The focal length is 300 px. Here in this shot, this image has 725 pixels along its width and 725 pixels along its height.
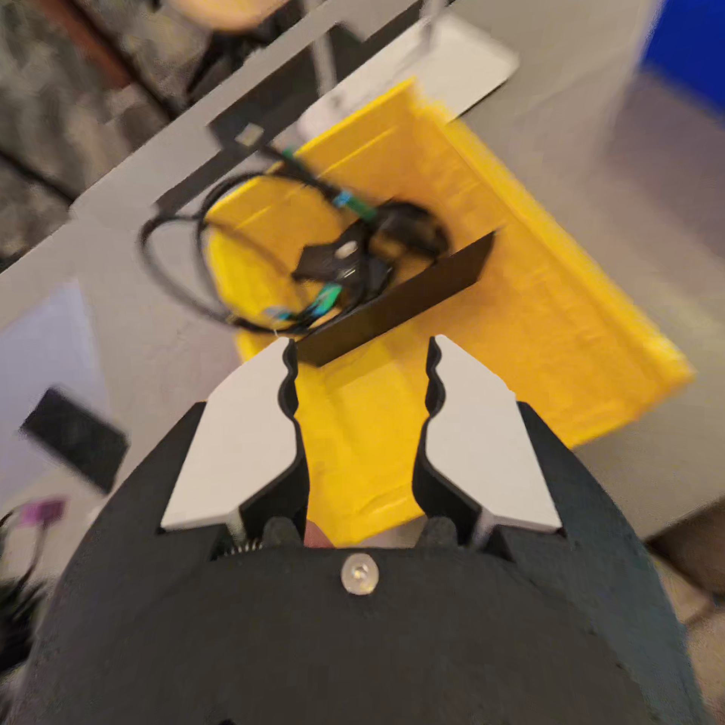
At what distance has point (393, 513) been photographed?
0.672 feet

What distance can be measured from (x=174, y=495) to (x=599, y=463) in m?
0.28

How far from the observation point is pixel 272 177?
25.7cm

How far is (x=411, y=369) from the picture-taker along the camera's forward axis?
0.28 meters

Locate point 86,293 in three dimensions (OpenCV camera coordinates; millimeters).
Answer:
(-414, -104, 456)

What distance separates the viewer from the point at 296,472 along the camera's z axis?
7.1 centimetres

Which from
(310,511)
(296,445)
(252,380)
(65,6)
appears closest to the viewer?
(296,445)

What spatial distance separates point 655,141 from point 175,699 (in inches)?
17.74

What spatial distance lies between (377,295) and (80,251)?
1.714 feet

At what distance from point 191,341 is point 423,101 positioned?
0.34 metres

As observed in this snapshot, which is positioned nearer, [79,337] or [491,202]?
[491,202]

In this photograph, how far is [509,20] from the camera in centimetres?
36.3

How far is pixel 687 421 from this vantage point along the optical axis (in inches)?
8.70

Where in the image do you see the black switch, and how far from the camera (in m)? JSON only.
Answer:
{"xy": [333, 255], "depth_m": 0.287}

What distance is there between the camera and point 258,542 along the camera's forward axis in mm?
68

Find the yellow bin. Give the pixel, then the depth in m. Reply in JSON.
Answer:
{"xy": [510, 274], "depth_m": 0.235}

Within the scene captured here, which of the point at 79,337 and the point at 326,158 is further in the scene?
the point at 79,337

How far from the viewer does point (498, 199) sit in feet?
0.68

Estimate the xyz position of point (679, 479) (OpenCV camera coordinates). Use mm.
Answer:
(223, 82, 213)
